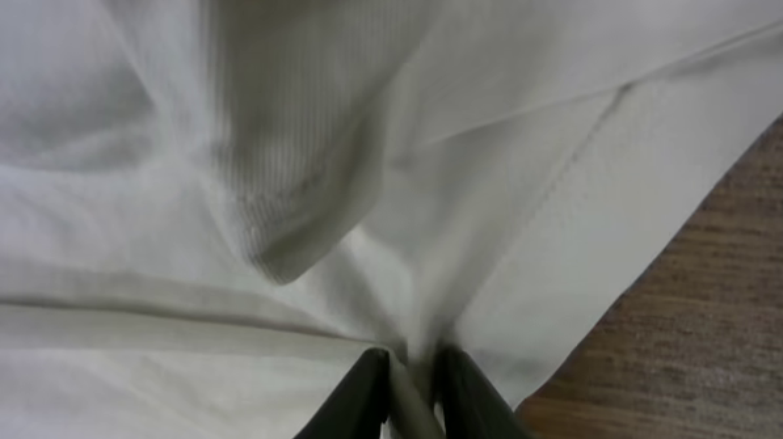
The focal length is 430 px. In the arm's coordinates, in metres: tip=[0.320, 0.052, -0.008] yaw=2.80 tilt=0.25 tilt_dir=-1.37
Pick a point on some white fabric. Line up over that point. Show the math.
White fabric: at (441, 144)
Going straight down, the gripper lands at: (417, 360)
Error right in the picture ≈ 0.005 m
Error up in the picture ≈ 0.049 m
Picture right, in the arm's axes = (cos(yaw), sin(yaw)) = (cos(2.80), sin(2.80)) = (-0.942, 0.335)
Picture up, in the arm's axes = (-sin(yaw), cos(yaw)) = (-0.335, -0.942)
Move = error right × picture right + error up × picture up = 0.005 × (-0.942, 0.335) + 0.049 × (-0.335, -0.942) = (-0.021, -0.044) m
Goal = tip + move = (0.320, 0.052) + (-0.021, -0.044) = (0.299, 0.008) m
Distance to move = √((-0.021)² + (-0.044)²) = 0.049 m
Lined up to begin with (within 0.02 m)? 0.049 ≥ 0.02, so no
